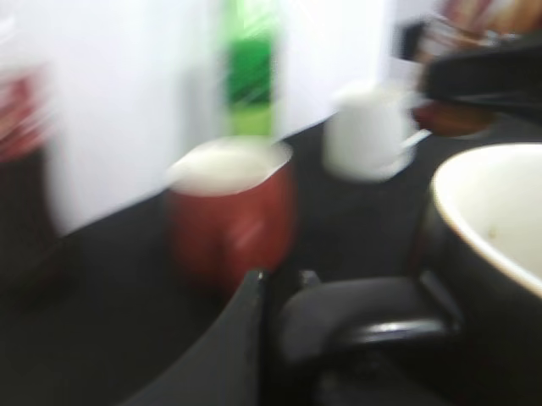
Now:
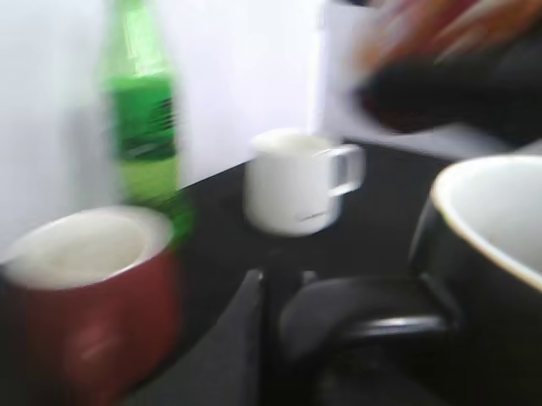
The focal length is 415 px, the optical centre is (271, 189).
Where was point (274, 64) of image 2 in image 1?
[340, 33]
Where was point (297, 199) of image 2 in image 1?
[374, 147]
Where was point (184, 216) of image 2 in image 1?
hidden
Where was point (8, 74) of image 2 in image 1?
[136, 37]
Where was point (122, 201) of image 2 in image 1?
hidden
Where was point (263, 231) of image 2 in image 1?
[341, 178]
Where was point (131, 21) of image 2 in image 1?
out of view
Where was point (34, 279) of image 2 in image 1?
[193, 185]
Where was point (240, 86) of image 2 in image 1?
[310, 53]
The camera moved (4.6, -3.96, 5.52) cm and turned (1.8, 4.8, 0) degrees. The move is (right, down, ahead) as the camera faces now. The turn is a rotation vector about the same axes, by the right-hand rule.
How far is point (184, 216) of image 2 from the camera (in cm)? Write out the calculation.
Same point in image 1: hidden, so can't triangulate
Estimated depth ≈ 38.1 cm
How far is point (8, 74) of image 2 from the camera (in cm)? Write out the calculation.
Same point in image 1: (136, 37)
Lens distortion: small
Corrected for the turn = (136, 37) rotated by (-1.8, -4.8, 0) degrees = (98, 47)
Shift in x = 98 − 8 = 90 px
Pixels from centre = 98 − 271 = -173 px
Depth = (focal length × move right − pixels from centre × move ahead) ÷ shift = (415 × 4.6 − (-173) × 5.52) ÷ 90 = (1909 − (-954.96)) ÷ 90 = 2863.96 ÷ 90 = 31.8 cm
